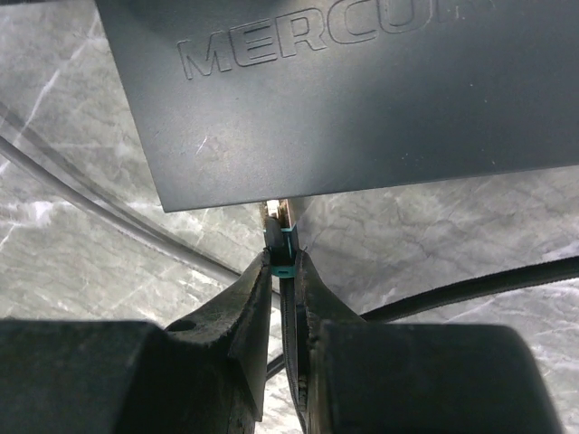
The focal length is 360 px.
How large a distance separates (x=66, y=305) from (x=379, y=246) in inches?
7.28

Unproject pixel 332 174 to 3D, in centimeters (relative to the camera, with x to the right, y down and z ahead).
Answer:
(1.2, -1.3, 11.5)

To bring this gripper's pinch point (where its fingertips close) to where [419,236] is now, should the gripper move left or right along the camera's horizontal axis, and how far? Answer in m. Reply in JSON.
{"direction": "right", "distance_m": 0.055}

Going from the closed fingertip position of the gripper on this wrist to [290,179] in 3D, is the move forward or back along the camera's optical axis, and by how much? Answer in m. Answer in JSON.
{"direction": "back", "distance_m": 0.031}

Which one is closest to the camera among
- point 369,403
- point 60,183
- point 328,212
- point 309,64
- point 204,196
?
point 369,403

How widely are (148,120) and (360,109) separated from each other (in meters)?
0.07

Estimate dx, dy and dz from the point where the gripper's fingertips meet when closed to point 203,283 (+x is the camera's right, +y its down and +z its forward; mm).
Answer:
(-42, 16, 30)

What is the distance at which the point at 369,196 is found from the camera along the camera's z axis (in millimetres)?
143

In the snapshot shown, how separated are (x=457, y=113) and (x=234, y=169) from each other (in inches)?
2.82

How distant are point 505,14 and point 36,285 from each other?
10.07 inches

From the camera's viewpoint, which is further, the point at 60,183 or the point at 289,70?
the point at 60,183

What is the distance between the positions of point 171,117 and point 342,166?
5.9 cm

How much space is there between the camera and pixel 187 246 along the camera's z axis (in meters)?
0.17

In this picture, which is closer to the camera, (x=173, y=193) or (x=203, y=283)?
(x=173, y=193)

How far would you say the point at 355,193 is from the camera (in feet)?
0.47

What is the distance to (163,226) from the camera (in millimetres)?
171

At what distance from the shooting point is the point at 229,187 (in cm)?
12.5

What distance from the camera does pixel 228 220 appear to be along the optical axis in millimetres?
162

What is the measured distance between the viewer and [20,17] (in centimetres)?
14.7

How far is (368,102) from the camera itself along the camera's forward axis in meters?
0.10

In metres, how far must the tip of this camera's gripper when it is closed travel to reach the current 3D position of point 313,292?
0.05

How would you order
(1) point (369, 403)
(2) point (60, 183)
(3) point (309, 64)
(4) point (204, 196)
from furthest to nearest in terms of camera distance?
1. (2) point (60, 183)
2. (4) point (204, 196)
3. (3) point (309, 64)
4. (1) point (369, 403)

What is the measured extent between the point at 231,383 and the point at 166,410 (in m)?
0.02

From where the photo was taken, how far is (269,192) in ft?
0.40

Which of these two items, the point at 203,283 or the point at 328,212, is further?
the point at 203,283

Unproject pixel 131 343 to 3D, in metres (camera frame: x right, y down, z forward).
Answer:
(-0.016, 0.012, 0.034)

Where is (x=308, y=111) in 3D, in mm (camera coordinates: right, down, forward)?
(4, -32, 109)
